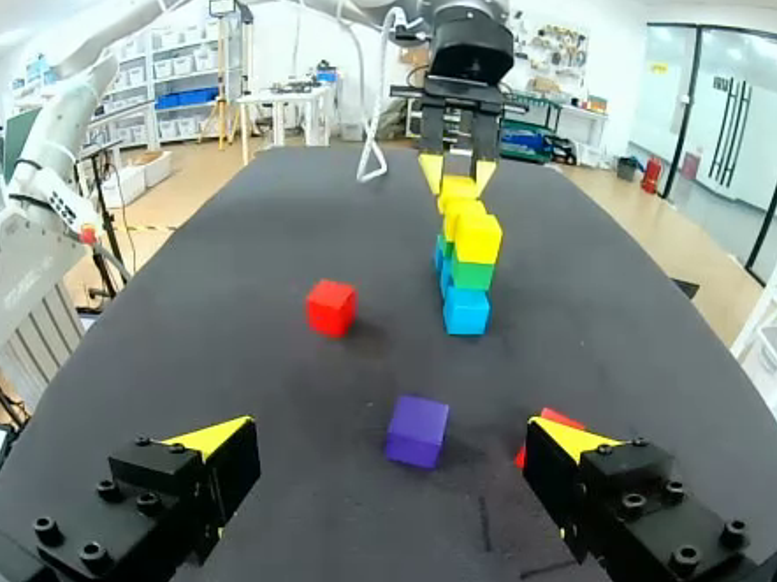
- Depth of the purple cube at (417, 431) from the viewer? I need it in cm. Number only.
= 19.0
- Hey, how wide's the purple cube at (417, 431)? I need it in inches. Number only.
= 1.2
